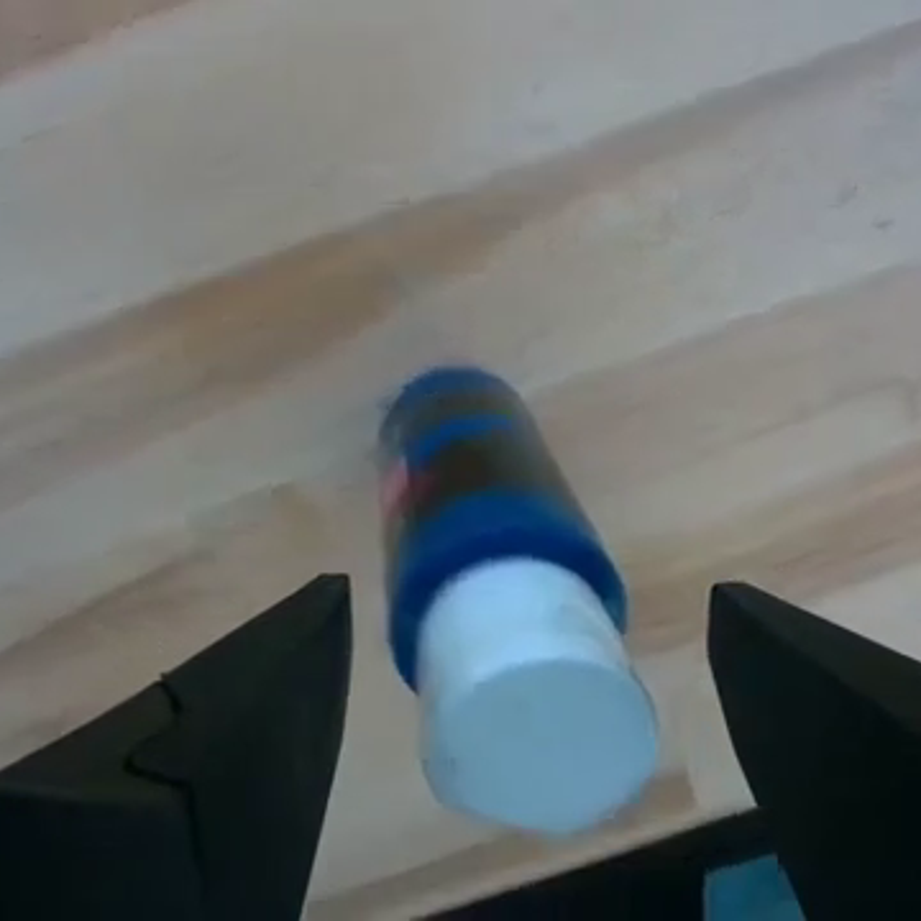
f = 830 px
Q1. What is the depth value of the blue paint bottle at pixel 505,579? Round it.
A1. 0.10 metres

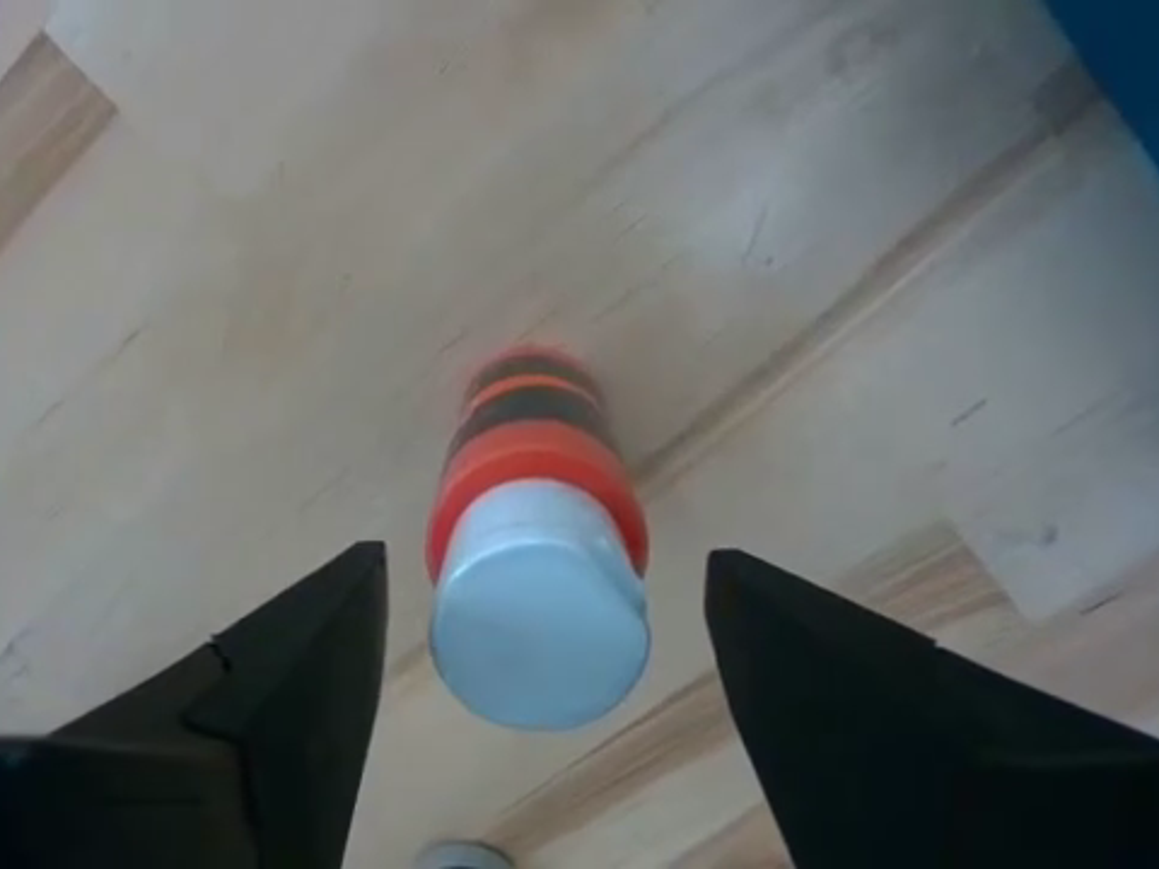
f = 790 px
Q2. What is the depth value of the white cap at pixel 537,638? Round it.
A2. 0.09 metres

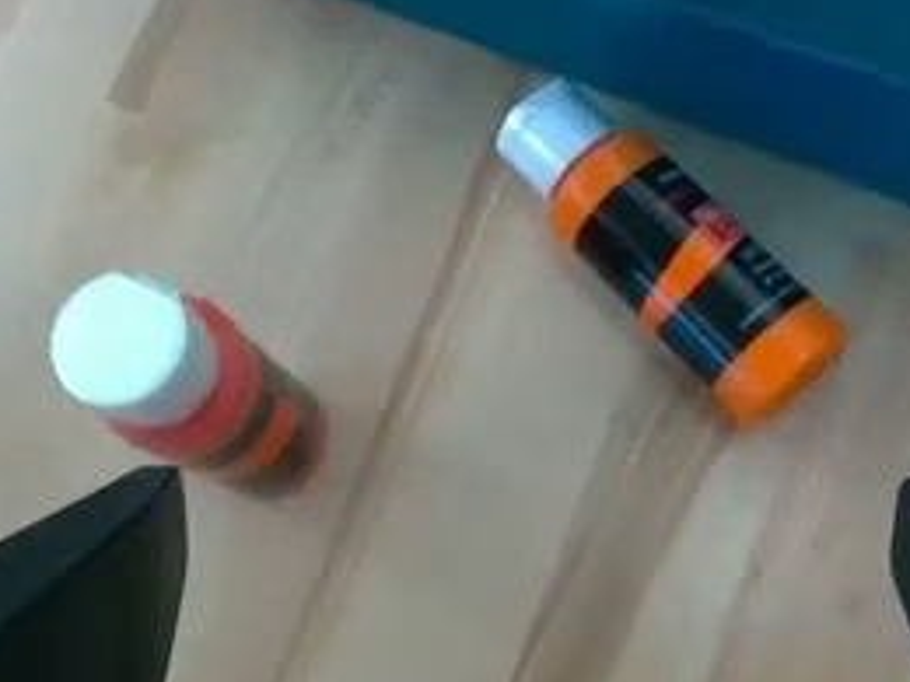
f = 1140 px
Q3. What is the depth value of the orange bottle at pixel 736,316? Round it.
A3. 0.26 metres

